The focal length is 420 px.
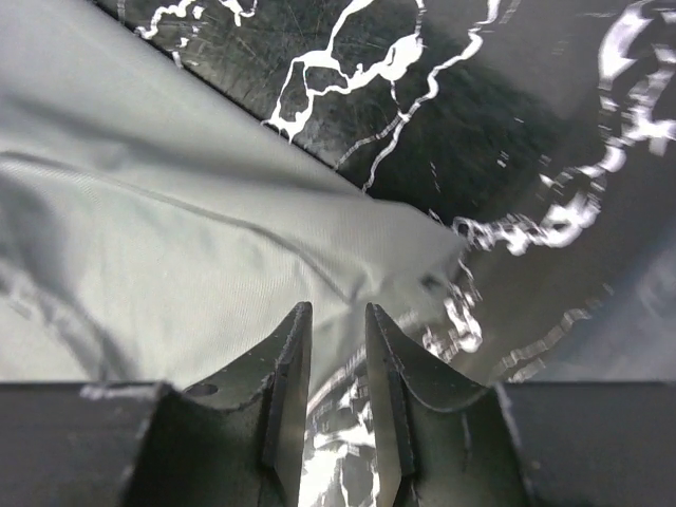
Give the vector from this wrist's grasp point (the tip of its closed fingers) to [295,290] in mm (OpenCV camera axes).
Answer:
(-23, -2, 67)

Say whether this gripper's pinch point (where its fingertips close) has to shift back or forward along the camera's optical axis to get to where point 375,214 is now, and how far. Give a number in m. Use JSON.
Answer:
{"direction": "forward", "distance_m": 0.050}

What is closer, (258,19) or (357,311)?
(258,19)

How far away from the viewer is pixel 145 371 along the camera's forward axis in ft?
0.797

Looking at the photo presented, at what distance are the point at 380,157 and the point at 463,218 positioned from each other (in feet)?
0.159

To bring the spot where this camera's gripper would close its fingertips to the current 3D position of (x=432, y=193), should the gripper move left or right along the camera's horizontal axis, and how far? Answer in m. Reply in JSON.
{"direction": "right", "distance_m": 0.044}

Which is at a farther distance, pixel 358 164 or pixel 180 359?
pixel 180 359

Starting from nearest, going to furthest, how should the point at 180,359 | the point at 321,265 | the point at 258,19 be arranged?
the point at 258,19 < the point at 321,265 < the point at 180,359

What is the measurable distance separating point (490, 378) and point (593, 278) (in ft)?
0.242

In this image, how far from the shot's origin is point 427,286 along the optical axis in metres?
0.209

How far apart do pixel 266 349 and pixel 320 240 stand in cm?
11.0

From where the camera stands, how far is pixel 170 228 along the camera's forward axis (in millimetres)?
210

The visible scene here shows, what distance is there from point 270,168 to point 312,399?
0.133 metres

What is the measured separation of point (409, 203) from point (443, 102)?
4.6 centimetres

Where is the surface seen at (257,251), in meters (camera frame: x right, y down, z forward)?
(-0.043, -0.003, 0.211)

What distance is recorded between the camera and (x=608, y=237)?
0.193 m

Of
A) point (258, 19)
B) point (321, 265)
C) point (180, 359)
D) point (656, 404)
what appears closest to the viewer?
point (656, 404)

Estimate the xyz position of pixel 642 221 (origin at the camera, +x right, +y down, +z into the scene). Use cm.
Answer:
(13.9, -1.7, 18.9)

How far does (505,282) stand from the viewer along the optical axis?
205mm

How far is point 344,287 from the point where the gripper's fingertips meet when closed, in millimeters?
64

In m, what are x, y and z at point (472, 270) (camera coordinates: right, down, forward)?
(0.064, 0.006, 0.204)

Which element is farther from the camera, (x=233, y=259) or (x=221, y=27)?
(x=233, y=259)

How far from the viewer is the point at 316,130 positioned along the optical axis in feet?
0.616

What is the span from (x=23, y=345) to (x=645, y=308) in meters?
0.345

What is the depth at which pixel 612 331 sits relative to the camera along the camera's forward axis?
0.684 ft

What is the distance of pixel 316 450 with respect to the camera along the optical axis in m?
0.252

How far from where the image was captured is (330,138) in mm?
189
